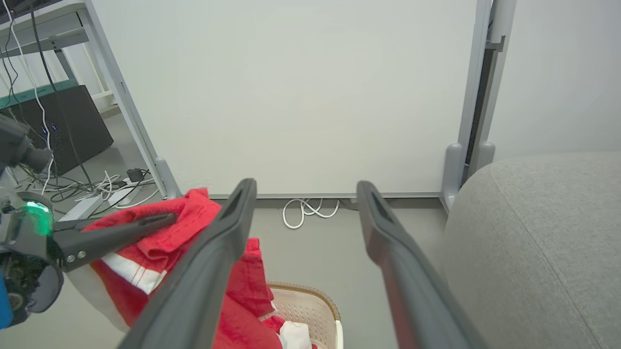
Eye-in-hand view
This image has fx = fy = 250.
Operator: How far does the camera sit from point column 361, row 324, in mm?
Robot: 540
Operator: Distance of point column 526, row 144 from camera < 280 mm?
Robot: no
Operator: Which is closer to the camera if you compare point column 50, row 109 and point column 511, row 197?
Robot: point column 511, row 197
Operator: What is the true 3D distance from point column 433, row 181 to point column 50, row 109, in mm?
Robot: 2059
